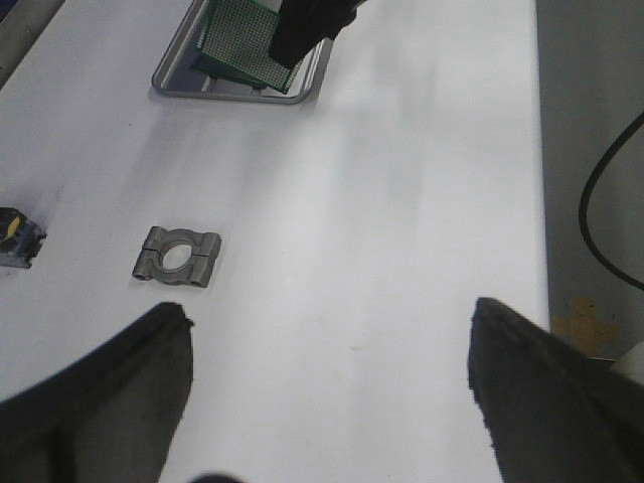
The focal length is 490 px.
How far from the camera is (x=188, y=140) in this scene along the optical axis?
0.41 m

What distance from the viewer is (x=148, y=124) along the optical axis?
1.402 ft

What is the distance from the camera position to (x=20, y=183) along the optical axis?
0.41 metres

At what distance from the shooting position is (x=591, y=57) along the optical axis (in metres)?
1.43

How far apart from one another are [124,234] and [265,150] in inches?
4.89

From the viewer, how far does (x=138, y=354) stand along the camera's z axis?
0.285 ft

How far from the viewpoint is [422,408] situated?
278mm

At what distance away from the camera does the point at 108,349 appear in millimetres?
86

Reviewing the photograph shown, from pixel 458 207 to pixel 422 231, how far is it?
0.03m

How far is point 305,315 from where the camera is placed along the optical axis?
12.43 inches

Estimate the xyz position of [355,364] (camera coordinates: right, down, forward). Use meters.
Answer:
(0.020, 0.087, 0.295)

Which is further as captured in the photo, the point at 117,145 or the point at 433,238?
the point at 117,145

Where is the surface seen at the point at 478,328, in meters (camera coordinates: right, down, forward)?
(0.033, 0.023, 0.106)

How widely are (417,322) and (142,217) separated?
0.22 meters

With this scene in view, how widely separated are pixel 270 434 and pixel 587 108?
1357 millimetres

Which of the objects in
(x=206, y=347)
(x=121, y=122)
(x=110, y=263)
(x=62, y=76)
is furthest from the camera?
(x=62, y=76)

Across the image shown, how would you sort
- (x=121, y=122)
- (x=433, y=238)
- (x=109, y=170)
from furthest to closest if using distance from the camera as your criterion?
(x=121, y=122), (x=109, y=170), (x=433, y=238)

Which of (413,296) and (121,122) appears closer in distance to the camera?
(413,296)

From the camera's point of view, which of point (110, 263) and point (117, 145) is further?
point (117, 145)

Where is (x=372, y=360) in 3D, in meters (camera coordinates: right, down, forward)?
(0.030, 0.085, 0.296)

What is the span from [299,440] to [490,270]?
0.511 ft

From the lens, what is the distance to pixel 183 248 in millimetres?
349
